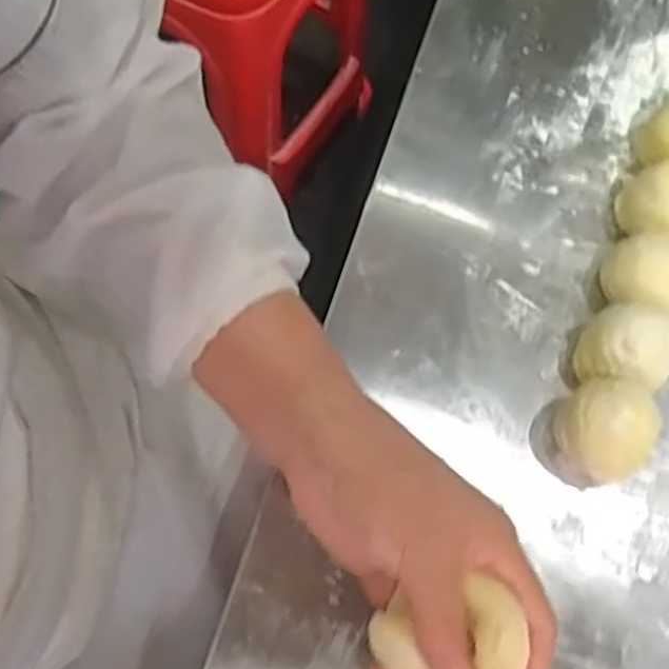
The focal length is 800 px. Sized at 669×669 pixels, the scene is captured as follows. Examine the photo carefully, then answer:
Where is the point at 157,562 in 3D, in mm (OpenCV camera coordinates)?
(-113, 146, 503)

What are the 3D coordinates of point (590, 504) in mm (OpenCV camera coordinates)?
(142, 94, 446)

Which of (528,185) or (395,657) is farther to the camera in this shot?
(528,185)

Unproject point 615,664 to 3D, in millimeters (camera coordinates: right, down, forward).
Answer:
(147, 173, 421)

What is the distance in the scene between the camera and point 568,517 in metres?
0.445

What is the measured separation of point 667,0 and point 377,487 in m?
0.457

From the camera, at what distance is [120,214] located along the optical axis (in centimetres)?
34.1

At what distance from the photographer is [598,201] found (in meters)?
0.510

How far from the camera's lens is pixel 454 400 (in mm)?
461

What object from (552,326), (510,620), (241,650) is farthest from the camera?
(552,326)

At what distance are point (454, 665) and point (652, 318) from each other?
221mm

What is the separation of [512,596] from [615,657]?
0.431ft

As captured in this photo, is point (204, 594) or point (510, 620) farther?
point (204, 594)

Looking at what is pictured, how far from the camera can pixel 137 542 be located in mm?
502

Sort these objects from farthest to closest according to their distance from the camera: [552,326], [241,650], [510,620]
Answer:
[552,326]
[241,650]
[510,620]

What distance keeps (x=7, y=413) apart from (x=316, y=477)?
160 millimetres

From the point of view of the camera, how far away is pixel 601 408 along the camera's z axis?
415mm

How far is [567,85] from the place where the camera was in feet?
1.790

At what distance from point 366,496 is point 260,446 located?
0.194 feet

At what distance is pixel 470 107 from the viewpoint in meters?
0.536

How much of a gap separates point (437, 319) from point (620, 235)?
13.1 cm

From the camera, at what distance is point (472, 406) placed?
461mm
